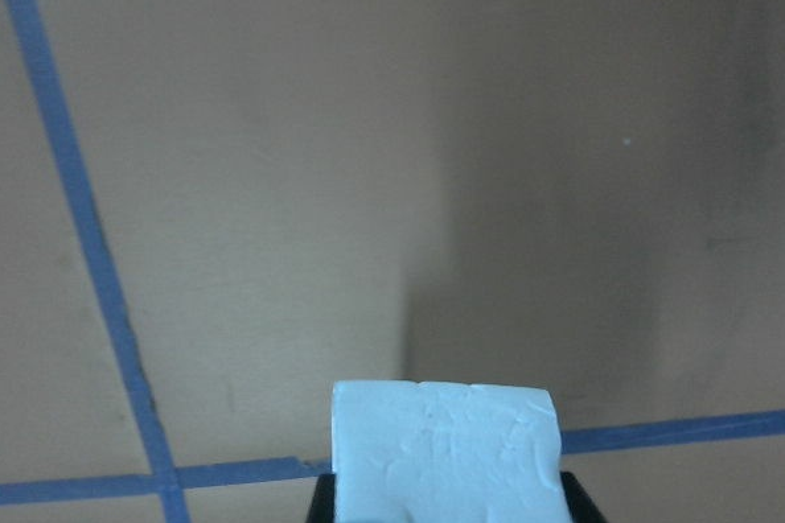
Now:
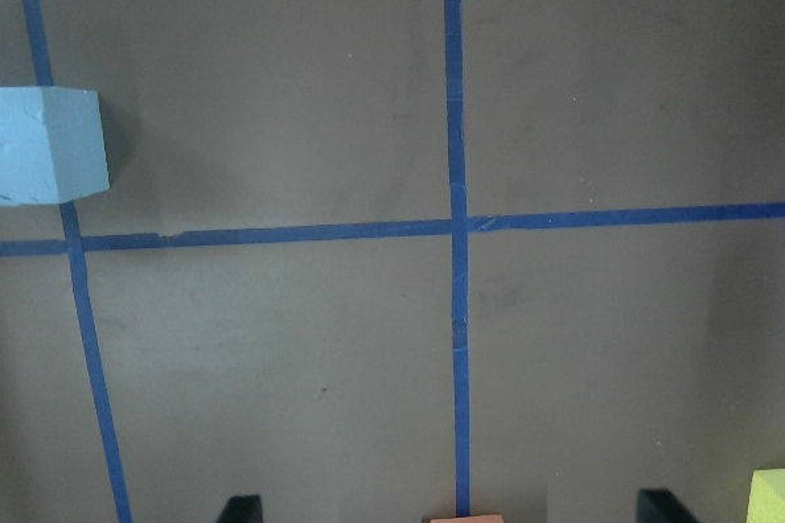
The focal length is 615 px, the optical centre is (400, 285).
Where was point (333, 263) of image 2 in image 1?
[590, 486]
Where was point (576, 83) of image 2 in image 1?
out of view
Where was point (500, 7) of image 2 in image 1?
out of view
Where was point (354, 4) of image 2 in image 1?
[640, 48]
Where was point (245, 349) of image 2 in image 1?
out of view
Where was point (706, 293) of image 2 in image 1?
out of view
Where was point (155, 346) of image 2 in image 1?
out of view
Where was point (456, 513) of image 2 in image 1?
out of view
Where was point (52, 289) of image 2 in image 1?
out of view
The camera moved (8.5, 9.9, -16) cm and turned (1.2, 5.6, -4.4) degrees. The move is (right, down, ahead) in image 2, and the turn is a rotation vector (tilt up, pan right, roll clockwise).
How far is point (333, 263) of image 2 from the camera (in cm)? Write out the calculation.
Same point in image 1: (590, 486)
Lens distortion: small
Without the rotation = (590, 486) rotated by (-1.2, -5.6, 4.4) degrees = (511, 507)
Disparity in y = 507 - 263 = 244 px
Pixels from centre = 507 - 285 = 222 px
Depth = (focal length · move down - pixels from centre · move ahead) / disparity = (615 · 9.9 - 222 · (-16)) / 244 = (6088.5 - (-3552)) / 244 = 9640.5 / 244 = 39.5 cm
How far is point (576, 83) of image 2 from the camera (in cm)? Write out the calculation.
Same point in image 1: out of view, so can't triangulate
Estimated depth ≈ 36.4 cm
